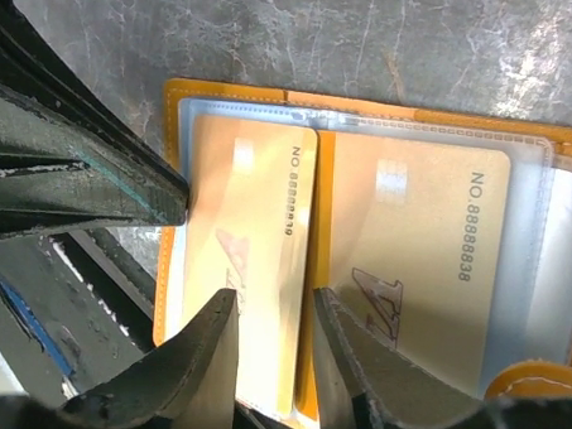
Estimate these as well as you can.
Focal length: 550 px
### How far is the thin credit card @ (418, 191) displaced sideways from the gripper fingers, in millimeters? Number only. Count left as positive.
-33

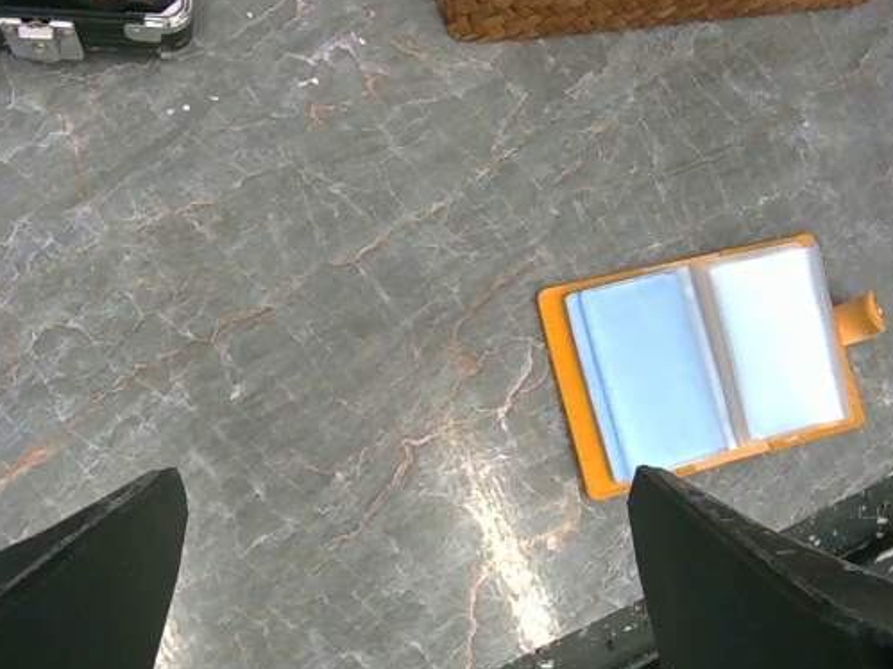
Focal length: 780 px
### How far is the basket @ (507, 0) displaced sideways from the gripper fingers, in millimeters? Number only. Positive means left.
-44

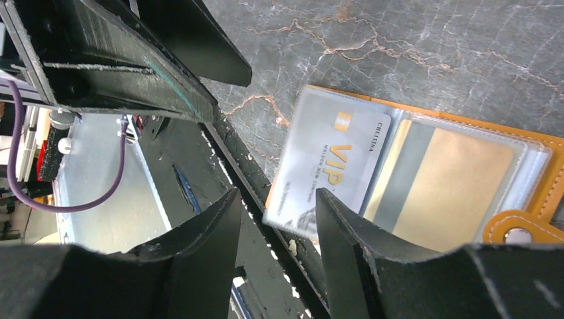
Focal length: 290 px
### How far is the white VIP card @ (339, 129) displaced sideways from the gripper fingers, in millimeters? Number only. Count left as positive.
-39

